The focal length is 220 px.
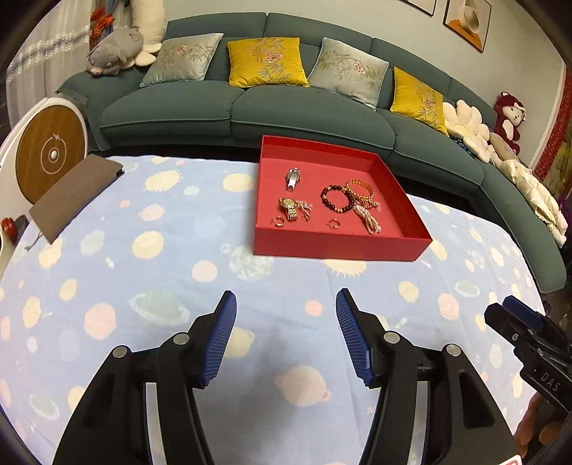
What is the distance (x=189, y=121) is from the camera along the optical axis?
28.97 inches

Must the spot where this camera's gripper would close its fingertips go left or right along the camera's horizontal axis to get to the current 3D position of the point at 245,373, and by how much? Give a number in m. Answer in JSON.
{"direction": "left", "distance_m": 0.038}

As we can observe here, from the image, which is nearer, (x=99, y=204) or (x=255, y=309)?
(x=255, y=309)

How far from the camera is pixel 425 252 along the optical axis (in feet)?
1.039

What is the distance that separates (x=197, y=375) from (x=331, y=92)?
1.276 metres

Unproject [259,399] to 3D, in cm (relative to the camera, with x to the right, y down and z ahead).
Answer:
(-2.5, 14.1, 15.9)

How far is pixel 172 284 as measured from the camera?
216mm

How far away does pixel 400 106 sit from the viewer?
0.995 m

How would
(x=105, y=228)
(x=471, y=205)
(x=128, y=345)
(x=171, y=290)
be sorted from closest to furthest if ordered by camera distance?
(x=128, y=345) → (x=171, y=290) → (x=105, y=228) → (x=471, y=205)

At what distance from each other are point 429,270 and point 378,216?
4.94 inches

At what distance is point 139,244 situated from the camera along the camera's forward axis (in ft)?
0.787

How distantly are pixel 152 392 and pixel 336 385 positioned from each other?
6.86 inches

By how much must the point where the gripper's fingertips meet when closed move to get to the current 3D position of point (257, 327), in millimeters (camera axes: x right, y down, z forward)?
(-29, 51, 75)

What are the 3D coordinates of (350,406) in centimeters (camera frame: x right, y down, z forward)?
(6.1, 15.9, 16.2)

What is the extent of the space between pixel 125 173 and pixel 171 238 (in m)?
0.218

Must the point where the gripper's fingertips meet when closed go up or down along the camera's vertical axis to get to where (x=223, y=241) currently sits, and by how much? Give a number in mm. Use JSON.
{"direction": "up", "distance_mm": 34}

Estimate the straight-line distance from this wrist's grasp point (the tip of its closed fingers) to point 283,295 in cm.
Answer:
10.6

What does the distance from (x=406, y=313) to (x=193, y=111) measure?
3.074 feet

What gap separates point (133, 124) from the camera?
2.303ft

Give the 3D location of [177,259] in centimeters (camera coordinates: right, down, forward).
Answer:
(-12.9, 2.2, 23.9)

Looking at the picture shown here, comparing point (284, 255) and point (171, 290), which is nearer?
point (171, 290)

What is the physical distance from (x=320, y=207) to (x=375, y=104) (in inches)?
42.62

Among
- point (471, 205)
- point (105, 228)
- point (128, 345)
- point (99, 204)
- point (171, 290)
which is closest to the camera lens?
point (128, 345)

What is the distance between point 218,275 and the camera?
236mm

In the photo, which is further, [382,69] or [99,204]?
[382,69]

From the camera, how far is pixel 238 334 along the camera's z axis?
197 mm

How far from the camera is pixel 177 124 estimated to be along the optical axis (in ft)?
2.429
